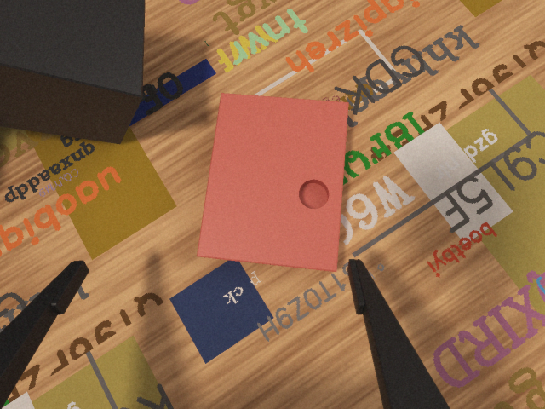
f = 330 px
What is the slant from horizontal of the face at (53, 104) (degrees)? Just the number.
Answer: 90
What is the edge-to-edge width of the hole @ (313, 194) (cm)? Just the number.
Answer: 1.2
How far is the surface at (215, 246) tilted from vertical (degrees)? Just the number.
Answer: 90
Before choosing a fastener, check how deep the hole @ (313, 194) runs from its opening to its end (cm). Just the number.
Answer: 0.6
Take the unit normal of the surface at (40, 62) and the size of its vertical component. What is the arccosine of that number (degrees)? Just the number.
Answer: 36
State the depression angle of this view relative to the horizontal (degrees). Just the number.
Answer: 79
